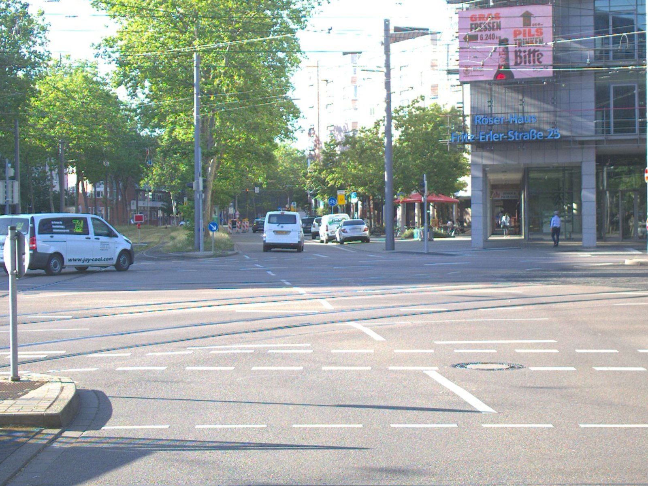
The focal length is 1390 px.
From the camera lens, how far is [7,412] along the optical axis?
10475mm

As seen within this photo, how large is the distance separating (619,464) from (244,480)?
239cm

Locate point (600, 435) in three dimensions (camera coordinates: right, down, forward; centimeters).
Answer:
(197, 137, 991)

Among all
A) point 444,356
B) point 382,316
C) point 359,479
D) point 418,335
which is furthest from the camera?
point 382,316

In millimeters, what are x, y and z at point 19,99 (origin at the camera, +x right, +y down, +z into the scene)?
(-15710, -7382, 71649)

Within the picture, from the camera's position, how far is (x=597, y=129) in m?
62.6

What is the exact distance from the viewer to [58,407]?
1064 centimetres

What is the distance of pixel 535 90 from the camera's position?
2481 inches

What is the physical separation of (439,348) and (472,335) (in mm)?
1653

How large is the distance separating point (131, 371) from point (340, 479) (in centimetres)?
628

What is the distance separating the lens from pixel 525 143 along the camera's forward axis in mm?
63990

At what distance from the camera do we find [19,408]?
10.5m

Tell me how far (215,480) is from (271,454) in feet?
3.10

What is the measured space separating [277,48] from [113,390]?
6312cm

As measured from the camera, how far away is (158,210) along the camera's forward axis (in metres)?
79.6

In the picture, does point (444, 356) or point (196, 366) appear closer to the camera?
point (196, 366)

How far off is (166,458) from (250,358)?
6.53 meters

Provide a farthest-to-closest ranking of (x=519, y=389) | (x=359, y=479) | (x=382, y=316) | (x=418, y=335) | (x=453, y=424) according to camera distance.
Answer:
(x=382, y=316) > (x=418, y=335) > (x=519, y=389) > (x=453, y=424) > (x=359, y=479)

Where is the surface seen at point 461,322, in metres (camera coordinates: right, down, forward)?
(2.00, 1.14, 20.15)

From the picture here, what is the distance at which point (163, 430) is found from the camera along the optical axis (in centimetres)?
1014

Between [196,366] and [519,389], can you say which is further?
[196,366]

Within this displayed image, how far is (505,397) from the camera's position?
12012 mm

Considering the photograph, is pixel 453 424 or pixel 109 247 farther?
pixel 109 247
